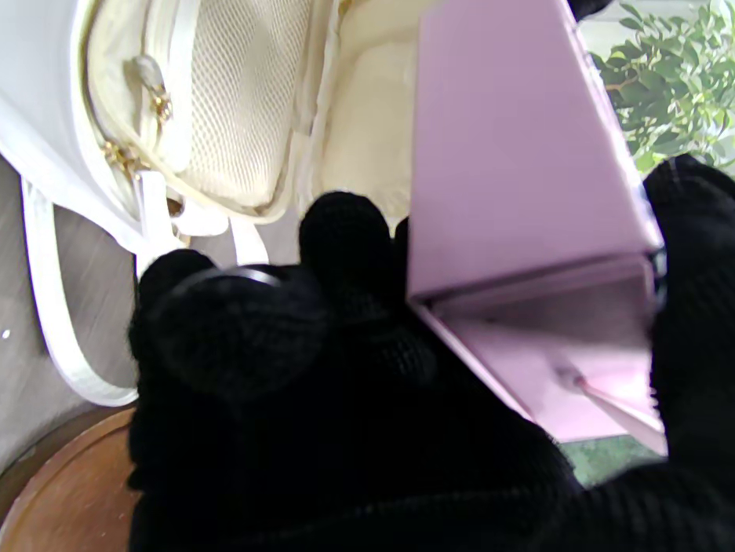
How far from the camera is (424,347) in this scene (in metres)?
0.075

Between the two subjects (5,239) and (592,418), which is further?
(5,239)

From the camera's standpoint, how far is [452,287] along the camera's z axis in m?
0.067

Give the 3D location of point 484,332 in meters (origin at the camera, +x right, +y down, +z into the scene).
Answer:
(0.020, 0.010, 0.072)

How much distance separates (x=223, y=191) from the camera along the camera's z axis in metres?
0.209

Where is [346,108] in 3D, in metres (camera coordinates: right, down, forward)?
(-0.012, -0.098, 0.251)

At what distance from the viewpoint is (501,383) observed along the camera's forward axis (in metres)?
0.085

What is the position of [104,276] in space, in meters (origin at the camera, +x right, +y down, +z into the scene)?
(-0.133, 0.000, 0.228)

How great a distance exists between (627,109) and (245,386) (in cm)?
83.1

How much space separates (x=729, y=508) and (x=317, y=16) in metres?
0.276

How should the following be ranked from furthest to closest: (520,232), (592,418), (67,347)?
(67,347), (592,418), (520,232)

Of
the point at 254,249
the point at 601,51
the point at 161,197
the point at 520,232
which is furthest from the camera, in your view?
the point at 601,51

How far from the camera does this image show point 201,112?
19.1 centimetres

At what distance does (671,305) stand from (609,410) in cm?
3.3

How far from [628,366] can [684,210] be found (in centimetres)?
3.0

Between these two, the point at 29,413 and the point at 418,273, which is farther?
the point at 29,413

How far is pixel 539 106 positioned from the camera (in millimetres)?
79

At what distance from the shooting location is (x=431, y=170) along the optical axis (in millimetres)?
81

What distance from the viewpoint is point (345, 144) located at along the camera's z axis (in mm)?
251

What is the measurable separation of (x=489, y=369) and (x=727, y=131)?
82.5 cm

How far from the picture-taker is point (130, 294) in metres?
0.242

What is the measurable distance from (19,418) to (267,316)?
0.663 feet

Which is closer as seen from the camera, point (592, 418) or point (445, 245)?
point (445, 245)
